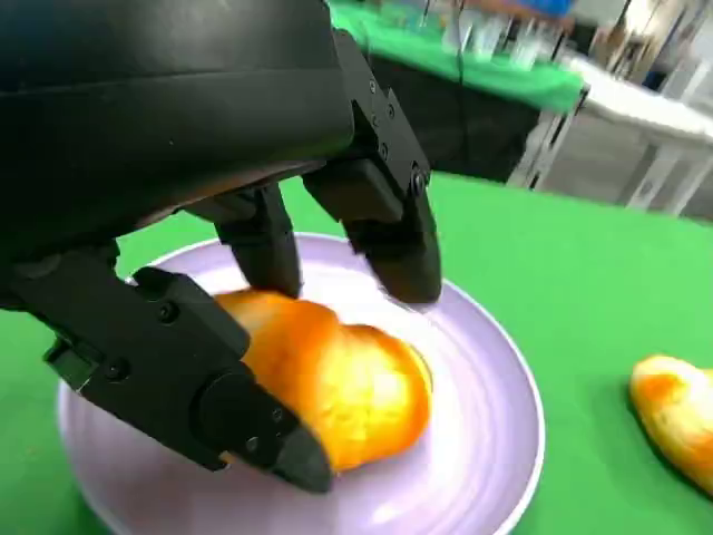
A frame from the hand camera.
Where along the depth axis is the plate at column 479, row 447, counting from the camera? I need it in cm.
It's about 18.8 centimetres away.
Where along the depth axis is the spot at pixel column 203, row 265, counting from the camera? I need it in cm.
It's about 23.7 centimetres away.
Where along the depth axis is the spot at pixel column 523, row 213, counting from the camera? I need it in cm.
It's about 44.5 centimetres away.
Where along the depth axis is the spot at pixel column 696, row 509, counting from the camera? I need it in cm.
It's about 19.3 centimetres away.
